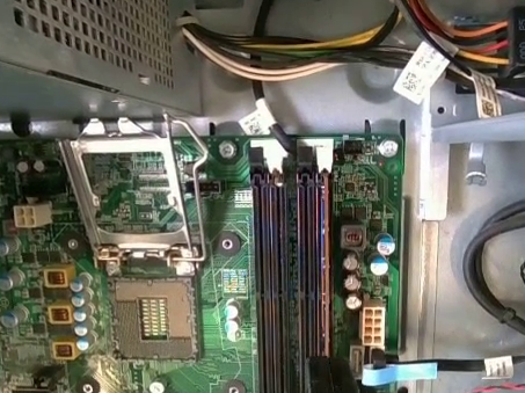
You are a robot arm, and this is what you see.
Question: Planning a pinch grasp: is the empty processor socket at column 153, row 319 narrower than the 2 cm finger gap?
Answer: no

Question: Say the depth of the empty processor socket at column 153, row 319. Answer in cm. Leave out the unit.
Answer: 22.2

